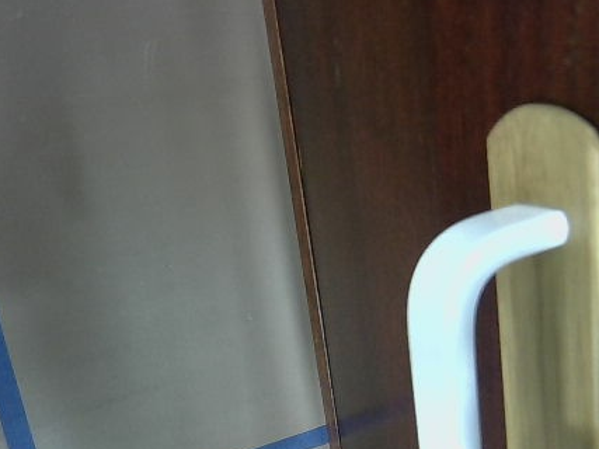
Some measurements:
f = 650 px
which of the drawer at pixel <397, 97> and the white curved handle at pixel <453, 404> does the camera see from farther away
It would be the drawer.
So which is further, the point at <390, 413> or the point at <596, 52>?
The point at <390, 413>, I'd say.
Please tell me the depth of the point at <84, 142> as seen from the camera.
25.0 cm.
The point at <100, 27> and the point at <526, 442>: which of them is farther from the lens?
I think the point at <100, 27>.
